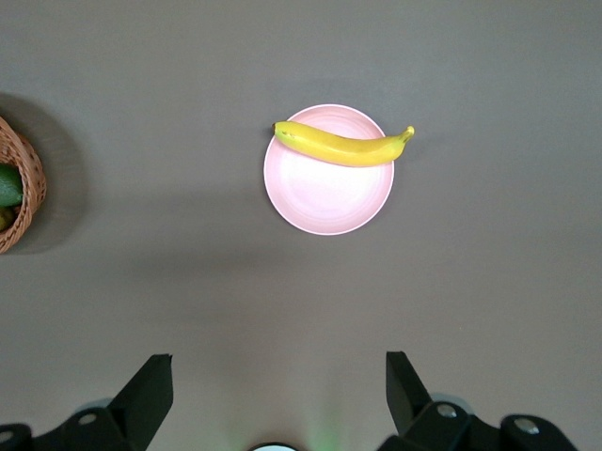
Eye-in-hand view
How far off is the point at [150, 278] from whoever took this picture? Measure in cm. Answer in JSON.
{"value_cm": 60.9}
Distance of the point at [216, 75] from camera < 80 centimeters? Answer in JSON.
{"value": true}
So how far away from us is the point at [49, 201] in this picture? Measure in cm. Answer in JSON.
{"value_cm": 57.6}
